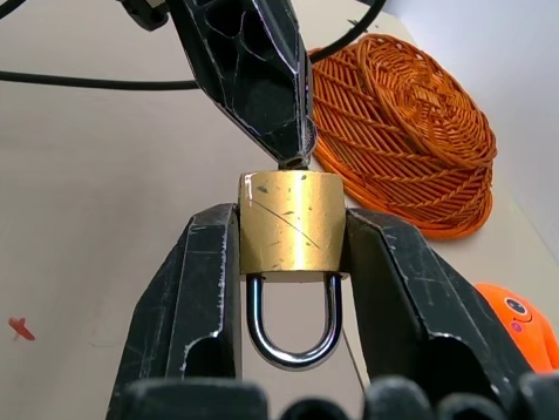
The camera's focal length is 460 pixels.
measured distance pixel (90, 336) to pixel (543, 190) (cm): 60.7
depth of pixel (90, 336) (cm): 24.6
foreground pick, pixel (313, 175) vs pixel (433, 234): pixel (313, 175)
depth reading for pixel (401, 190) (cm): 44.7
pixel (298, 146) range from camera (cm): 11.0
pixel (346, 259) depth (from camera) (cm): 10.4
